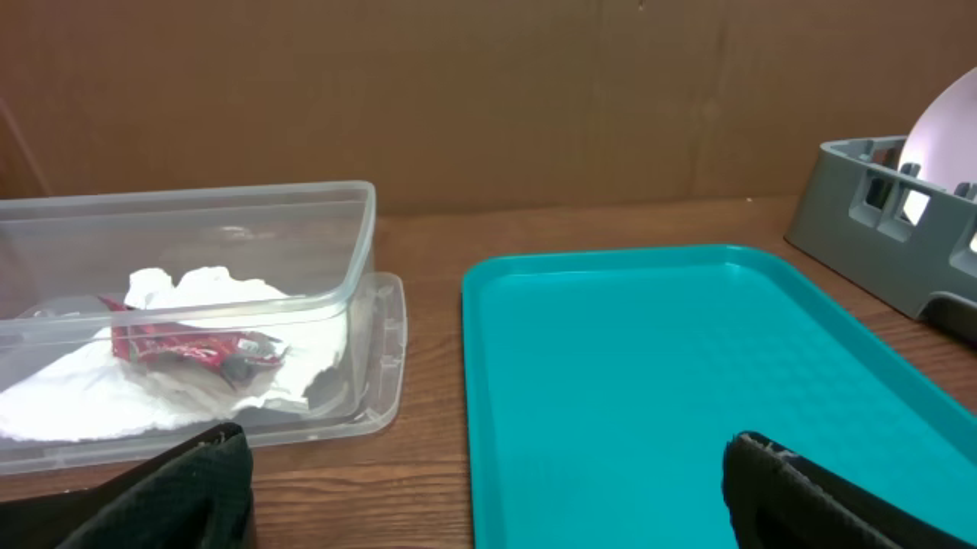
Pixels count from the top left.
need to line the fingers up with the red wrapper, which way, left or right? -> Measured against the claw, the red wrapper lies left.
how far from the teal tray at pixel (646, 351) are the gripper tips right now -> From the fingertips, the distance to the teal tray comes to 30.4 cm.
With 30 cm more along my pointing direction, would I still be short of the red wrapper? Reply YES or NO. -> NO
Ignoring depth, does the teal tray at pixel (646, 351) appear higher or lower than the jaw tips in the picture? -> In the picture, the teal tray at pixel (646, 351) appears higher than the jaw tips.
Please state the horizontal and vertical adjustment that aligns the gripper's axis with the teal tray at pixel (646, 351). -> To center the teal tray at pixel (646, 351) on the tool axis, the gripper moves 11.7 cm to the right and 14.4 cm down.
